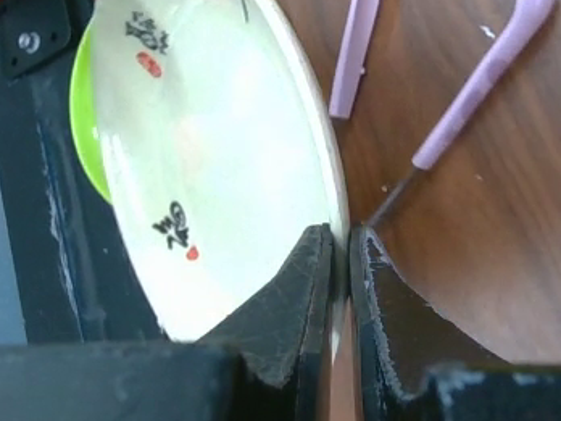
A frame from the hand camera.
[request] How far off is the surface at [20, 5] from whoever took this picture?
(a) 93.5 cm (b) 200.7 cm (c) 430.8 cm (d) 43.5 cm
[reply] (d) 43.5 cm
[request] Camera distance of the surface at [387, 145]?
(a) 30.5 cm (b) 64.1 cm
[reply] (a) 30.5 cm
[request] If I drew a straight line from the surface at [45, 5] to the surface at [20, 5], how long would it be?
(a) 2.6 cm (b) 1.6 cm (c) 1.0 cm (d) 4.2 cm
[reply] (a) 2.6 cm
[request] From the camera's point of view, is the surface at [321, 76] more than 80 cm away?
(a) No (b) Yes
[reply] (a) No
